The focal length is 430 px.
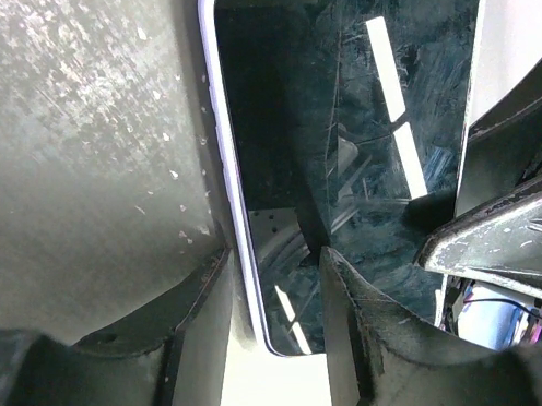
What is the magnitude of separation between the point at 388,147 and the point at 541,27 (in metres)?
0.316

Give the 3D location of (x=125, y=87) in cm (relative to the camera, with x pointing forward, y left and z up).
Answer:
(10.5, 3.6, 2.8)

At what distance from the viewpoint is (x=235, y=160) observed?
0.133 m

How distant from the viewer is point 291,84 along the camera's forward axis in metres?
0.126

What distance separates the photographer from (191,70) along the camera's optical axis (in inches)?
4.63

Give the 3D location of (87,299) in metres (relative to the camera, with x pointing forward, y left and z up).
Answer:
(0.116, 0.050, -0.026)

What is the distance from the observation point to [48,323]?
10.9cm

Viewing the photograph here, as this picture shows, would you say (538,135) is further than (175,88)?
Yes

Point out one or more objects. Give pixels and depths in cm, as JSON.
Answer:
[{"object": "phone", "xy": [353, 128], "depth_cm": 13.8}]

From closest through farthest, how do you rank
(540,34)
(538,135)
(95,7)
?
(95,7), (538,135), (540,34)

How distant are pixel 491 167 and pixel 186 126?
0.118 m

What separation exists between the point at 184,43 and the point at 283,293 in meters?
0.098

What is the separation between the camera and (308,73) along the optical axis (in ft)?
0.413

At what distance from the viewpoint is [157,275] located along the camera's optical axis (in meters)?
0.132

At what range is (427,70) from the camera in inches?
5.18

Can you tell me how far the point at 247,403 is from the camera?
0.195 meters

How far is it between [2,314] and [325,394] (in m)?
0.207

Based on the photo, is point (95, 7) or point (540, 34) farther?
point (540, 34)
